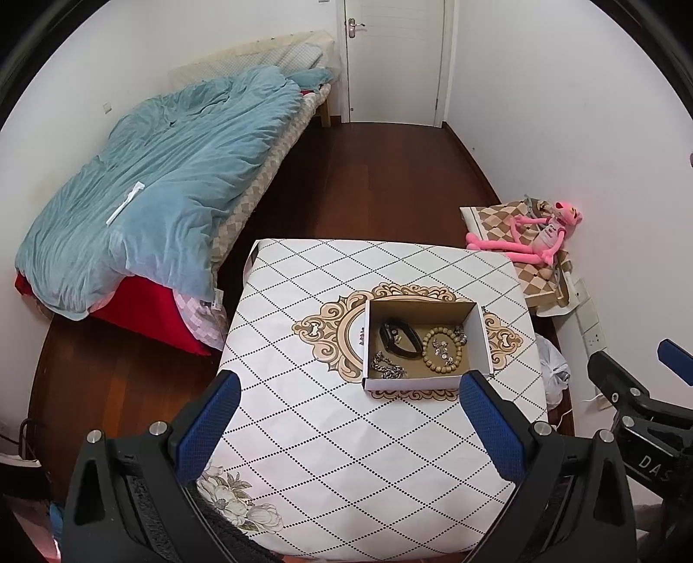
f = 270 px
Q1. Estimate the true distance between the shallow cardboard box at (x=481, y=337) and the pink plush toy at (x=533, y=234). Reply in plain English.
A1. 79.9 cm or so.

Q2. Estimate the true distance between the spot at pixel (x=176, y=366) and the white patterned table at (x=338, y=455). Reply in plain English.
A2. 87.6 cm or so.

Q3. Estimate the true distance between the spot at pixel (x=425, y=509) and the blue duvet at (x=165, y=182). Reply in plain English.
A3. 80.4 cm or so.

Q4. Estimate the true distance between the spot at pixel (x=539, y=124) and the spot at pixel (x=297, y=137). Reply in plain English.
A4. 111.1 cm or so.

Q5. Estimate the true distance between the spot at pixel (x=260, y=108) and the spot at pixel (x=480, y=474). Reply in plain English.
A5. 131.7 cm or so.

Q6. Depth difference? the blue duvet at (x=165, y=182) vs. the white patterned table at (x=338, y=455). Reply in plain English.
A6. Looks like 13.6 cm.

